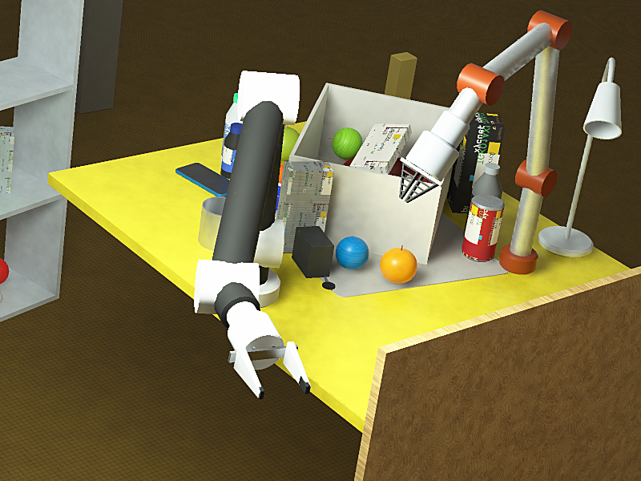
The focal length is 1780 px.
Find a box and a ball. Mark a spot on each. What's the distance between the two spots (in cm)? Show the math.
Box: pixel (312, 252), depth ≈ 334.9 cm
Ball: pixel (352, 252), depth ≈ 338.9 cm
Gap in the image plane ≈ 7.5 cm
Depth gap = 338.9 − 334.9 = 4.0 cm
Distance = √(gap in the image plane² + depth gap²) = √(7.5² + 4.0²) = 8.5 cm
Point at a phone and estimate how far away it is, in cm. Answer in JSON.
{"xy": [204, 179], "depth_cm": 367.2}
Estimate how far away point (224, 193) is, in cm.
362.7
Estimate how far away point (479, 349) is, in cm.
303.9
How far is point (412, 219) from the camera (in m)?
3.46
